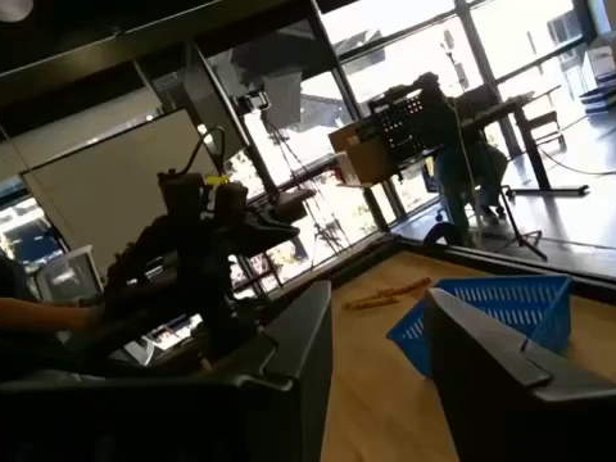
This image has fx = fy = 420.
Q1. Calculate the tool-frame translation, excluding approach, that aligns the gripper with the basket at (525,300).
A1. The sideways and vertical offset from the gripper's axis to the basket at (525,300) is 16.6 cm right and 15.5 cm down.

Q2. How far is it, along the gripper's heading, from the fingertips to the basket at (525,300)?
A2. Counting only the direction the gripper points, the basket at (525,300) is ahead of the jaw tips by 27.0 cm.

